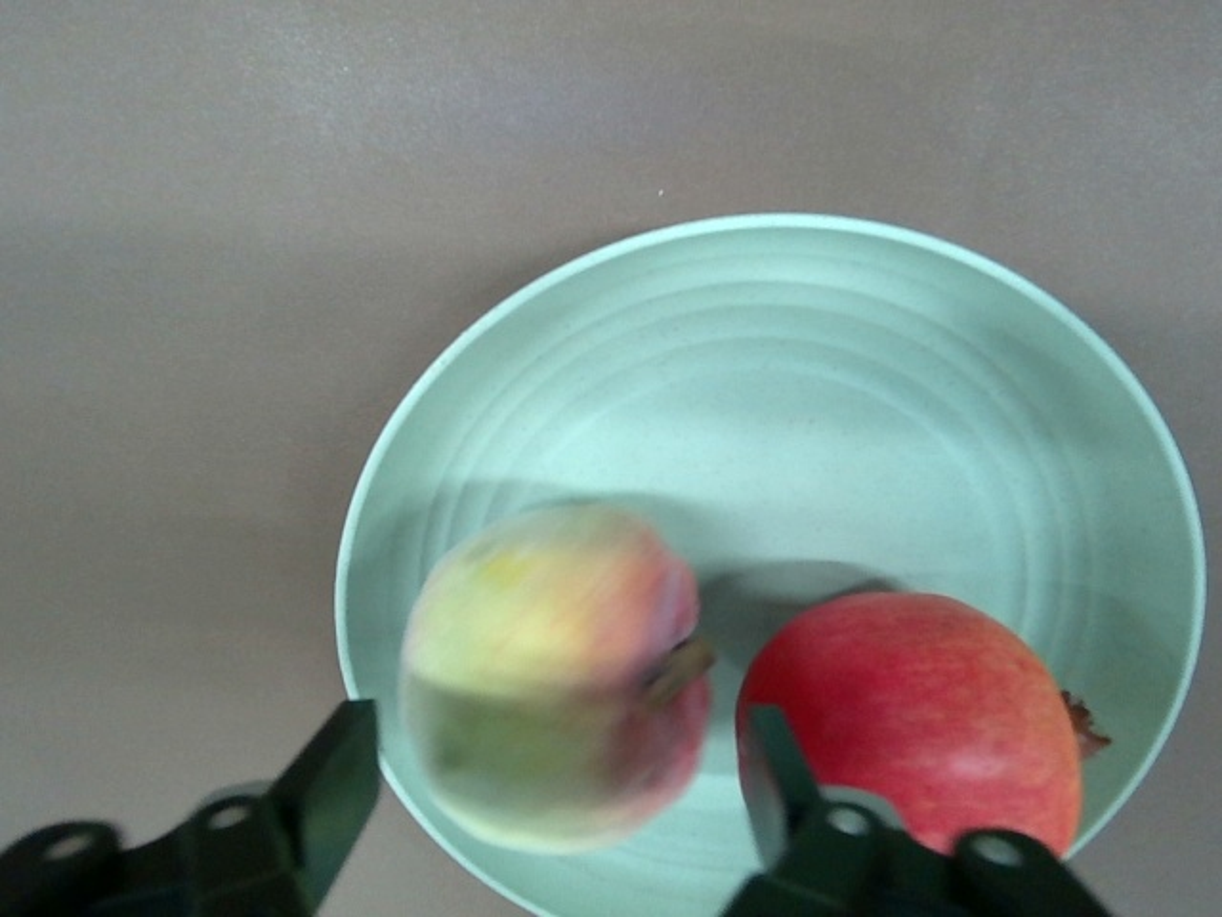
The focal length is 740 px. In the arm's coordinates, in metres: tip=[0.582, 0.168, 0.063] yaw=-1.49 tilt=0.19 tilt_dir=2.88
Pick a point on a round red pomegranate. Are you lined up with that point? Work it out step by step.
Round red pomegranate: pixel (923, 705)
Spot straight below the gripper: (567, 730)
Gap right in the picture: about 0.075 m
Gap up in the picture: about 0.011 m
Picture right, in the arm's axes = (cos(yaw), sin(yaw)) = (cos(-1.49), sin(-1.49)) = (0.081, -0.997)
Picture up, in the arm's axes = (-sin(yaw), cos(yaw)) = (0.997, 0.081)
Move = gap right * picture right + gap up * picture up = 0.075 * (0.081, -0.997) + 0.011 * (0.997, 0.081) = (0.017, -0.074) m
Goal = tip + move = (0.582, 0.168) + (0.017, -0.074) = (0.599, 0.094) m
Distance to move = sqrt(0.017^2 + (-0.074)^2) = 0.076 m
Lined up (within 0.02 m)? 0.076 >= 0.02, so no
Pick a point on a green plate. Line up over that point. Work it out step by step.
Green plate: pixel (837, 405)
Spot straight below the gripper: (567, 730)
Gap right in the picture: about 0.068 m
Gap up in the picture: about 0.060 m
Picture right, in the arm's axes = (cos(yaw), sin(yaw)) = (cos(-1.49), sin(-1.49)) = (0.081, -0.997)
Picture up, in the arm's axes = (-sin(yaw), cos(yaw)) = (0.997, 0.081)
Move = gap right * picture right + gap up * picture up = 0.068 * (0.081, -0.997) + 0.060 * (0.997, 0.081) = (0.065, -0.063) m
Goal = tip + move = (0.582, 0.168) + (0.065, -0.063) = (0.647, 0.105) m
Distance to move = sqrt(0.065^2 + (-0.063)^2) = 0.091 m
Lined up before the move (within 0.02 m)? 0.091 >= 0.02, so no
